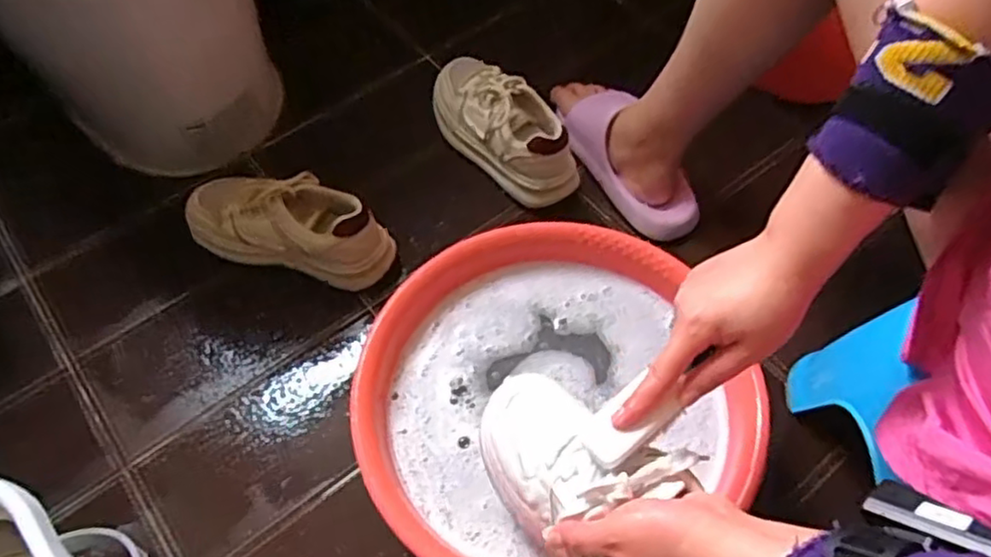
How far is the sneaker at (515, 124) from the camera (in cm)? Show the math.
Edges: (439, 72), (576, 190)
Real size across the line of sight ≈ 22.5 cm
Size in the image = √((576 - 439)² + (190 - 72)²) = 181 px
Focal length ≈ 680 px
Depth = focal length · real size / size in the image = 680 · 22.5 / 181 = 84.5 cm
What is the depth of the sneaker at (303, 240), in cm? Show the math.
Edges: (188, 196), (397, 250)
Real size across the line of sight ≈ 24.6 cm
Size in the image = √((397 - 188)² + (250 - 196)²) = 216 px
Depth = focal length · real size / size in the image = 680 · 24.6 / 216 = 77.4 cm
